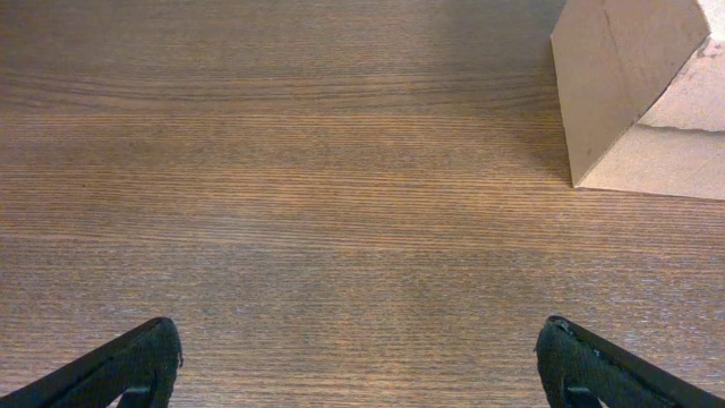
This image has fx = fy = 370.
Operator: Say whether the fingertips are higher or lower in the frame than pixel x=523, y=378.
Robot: Higher
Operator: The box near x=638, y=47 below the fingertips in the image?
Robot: No
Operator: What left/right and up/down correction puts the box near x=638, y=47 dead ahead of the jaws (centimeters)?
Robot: Right by 12 centimeters / up by 6 centimeters
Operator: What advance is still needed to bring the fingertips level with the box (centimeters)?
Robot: 10 centimeters
